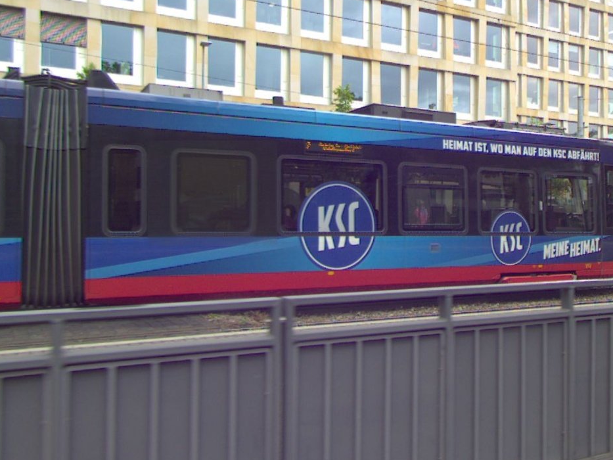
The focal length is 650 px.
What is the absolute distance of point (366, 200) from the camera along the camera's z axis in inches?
446

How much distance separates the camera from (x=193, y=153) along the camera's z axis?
33.4 feet

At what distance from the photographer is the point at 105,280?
9673 mm

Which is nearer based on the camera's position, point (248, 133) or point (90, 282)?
point (90, 282)

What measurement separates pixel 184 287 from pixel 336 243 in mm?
2578

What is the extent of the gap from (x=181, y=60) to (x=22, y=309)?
2683cm

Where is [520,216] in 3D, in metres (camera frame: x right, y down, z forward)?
(4.34, -0.26, 12.77)

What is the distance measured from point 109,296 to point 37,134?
238 centimetres

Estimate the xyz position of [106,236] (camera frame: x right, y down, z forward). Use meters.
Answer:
(-2.82, 0.09, 9.62)

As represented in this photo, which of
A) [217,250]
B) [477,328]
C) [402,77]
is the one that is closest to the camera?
[477,328]

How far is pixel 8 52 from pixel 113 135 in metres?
26.1

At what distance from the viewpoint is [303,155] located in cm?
1082

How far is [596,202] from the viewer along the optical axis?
536 inches

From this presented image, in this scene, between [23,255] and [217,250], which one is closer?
[23,255]

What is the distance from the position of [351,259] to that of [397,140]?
2264 millimetres

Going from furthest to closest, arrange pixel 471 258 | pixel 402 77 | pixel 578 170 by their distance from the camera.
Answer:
pixel 402 77, pixel 578 170, pixel 471 258

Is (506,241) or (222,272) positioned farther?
(506,241)

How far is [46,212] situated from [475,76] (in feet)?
125

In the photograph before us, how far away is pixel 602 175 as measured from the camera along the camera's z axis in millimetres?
13664

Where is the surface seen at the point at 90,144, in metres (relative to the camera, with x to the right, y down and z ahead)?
(-3.09, -1.18, 9.73)

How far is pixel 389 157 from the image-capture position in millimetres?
11604

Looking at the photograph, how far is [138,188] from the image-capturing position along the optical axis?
1215 cm

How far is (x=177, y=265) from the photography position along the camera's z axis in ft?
33.0
